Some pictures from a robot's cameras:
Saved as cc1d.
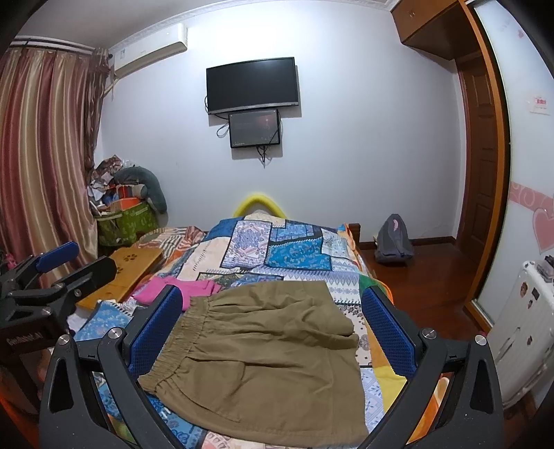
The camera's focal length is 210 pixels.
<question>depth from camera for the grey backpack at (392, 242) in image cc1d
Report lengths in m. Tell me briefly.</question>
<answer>The grey backpack at (392, 242) in image cc1d sits about 1.53 m away.</answer>
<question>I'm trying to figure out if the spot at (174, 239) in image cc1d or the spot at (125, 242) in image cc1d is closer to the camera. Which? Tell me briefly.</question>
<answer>The spot at (174, 239) in image cc1d, by the look of it.</answer>
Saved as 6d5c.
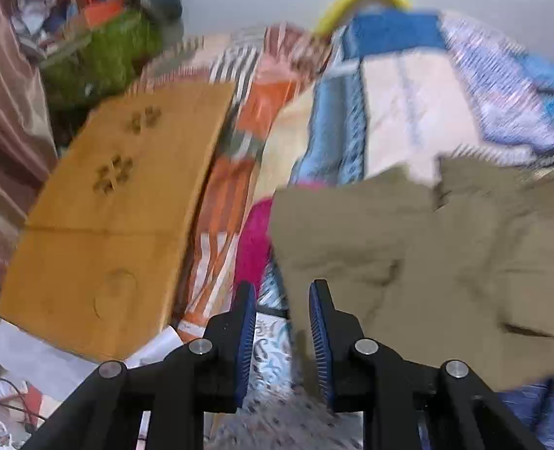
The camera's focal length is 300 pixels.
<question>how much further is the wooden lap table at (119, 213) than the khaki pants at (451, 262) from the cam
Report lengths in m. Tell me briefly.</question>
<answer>My estimate is 0.19 m.</answer>
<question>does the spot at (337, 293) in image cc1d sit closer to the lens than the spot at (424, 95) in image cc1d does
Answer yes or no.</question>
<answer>yes</answer>
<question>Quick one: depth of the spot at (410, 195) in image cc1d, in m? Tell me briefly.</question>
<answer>About 1.67 m.</answer>
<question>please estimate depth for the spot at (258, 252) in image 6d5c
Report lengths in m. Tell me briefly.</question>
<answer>That's 0.28 m.</answer>
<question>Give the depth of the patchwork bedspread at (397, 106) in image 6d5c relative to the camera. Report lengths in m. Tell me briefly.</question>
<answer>Roughly 0.37 m.</answer>
